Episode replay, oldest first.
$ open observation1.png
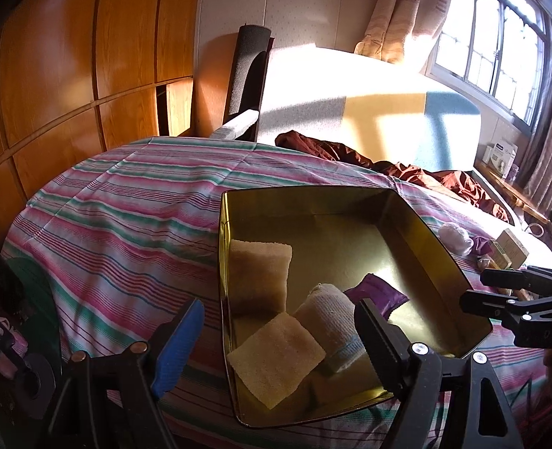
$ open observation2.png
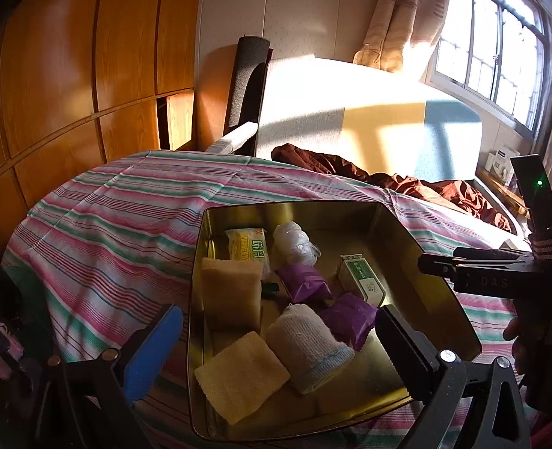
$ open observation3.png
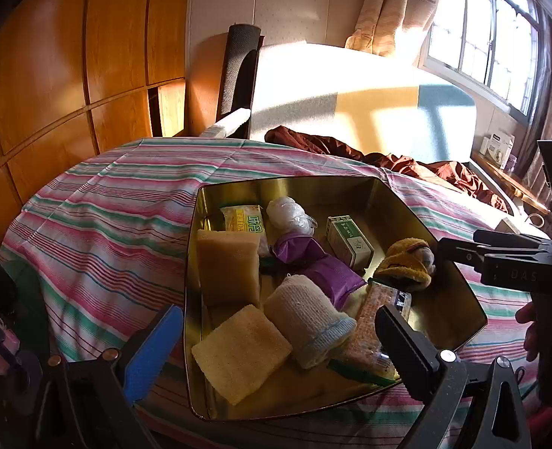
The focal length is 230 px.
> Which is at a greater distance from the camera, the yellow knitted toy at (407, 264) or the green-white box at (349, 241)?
the green-white box
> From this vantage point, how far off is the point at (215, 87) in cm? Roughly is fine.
~117cm
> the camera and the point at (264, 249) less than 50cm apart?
yes
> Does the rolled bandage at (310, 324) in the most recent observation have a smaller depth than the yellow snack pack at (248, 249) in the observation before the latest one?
yes
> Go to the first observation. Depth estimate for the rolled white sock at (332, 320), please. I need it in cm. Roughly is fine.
~17cm
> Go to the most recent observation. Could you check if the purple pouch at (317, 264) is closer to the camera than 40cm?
yes
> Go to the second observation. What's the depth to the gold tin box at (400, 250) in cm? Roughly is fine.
~31cm
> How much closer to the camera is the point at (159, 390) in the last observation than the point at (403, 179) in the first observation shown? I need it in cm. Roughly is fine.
39cm
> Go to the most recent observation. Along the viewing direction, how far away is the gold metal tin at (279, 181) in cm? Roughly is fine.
~32cm
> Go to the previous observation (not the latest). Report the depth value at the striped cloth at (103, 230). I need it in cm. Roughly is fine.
~32cm
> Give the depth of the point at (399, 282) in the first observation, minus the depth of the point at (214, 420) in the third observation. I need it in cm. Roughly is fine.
17cm
